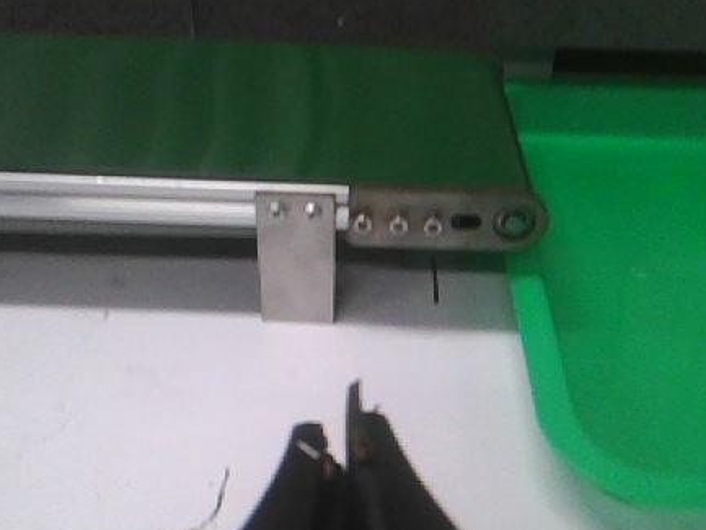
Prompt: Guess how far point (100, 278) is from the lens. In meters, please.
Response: around 0.389m

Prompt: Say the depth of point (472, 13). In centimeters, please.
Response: around 48.1cm

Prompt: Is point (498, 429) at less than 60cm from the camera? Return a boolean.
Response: true

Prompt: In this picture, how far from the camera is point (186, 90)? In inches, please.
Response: around 15.5in

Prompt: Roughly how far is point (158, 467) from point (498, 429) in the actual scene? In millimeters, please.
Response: around 132mm

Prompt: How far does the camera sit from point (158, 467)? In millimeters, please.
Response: around 300mm

